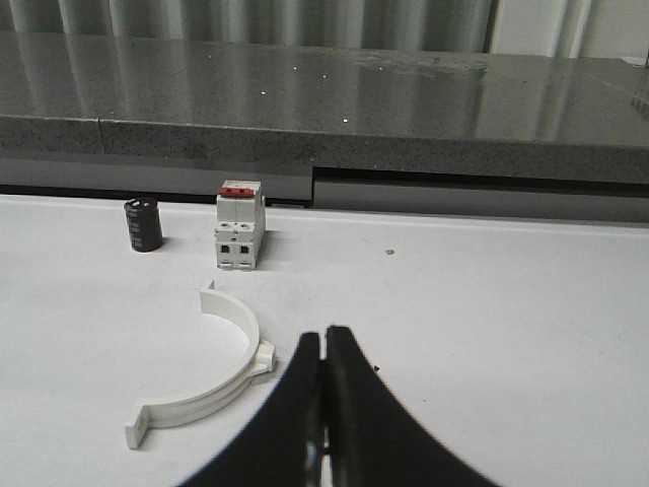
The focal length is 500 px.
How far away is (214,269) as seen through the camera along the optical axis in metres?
0.474

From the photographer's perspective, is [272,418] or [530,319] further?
[530,319]

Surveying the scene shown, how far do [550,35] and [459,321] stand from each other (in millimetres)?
871

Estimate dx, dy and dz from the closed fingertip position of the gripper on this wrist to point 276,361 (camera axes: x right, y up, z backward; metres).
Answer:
(-0.036, -0.064, -0.253)

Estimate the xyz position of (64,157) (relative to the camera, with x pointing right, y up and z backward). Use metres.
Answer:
(-0.293, 0.084, -0.575)

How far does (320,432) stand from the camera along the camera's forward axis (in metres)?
0.077

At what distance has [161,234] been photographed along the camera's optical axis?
508mm

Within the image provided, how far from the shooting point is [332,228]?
551mm

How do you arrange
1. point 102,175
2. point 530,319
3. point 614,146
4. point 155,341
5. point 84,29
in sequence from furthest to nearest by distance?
point 84,29 → point 102,175 → point 614,146 → point 530,319 → point 155,341

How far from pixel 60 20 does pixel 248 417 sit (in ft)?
3.458

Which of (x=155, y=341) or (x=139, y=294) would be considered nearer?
(x=155, y=341)

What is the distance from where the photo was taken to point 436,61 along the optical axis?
3.118 feet

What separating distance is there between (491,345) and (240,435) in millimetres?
355

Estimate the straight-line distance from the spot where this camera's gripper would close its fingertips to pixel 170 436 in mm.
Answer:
235

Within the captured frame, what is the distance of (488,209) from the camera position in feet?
1.927

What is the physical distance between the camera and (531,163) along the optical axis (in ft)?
1.755

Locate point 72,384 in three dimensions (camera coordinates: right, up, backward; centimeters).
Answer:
(-17.0, -10.4, -34.4)

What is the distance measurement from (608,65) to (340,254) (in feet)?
2.630

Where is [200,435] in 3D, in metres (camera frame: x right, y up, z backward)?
(-0.075, -0.126, -0.311)

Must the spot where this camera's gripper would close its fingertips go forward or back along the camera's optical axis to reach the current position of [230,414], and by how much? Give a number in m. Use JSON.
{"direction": "forward", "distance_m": 0.210}

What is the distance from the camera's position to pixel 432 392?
34.7 centimetres

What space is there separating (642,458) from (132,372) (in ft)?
1.100

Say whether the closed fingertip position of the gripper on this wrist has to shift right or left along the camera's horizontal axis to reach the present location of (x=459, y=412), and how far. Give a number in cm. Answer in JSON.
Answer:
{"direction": "right", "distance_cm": 8.9}

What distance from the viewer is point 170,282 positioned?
454mm

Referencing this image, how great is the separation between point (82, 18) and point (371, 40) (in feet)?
1.971

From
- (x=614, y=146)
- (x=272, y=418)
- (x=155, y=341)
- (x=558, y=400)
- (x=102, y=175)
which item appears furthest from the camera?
(x=102, y=175)

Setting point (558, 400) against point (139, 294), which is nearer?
point (558, 400)
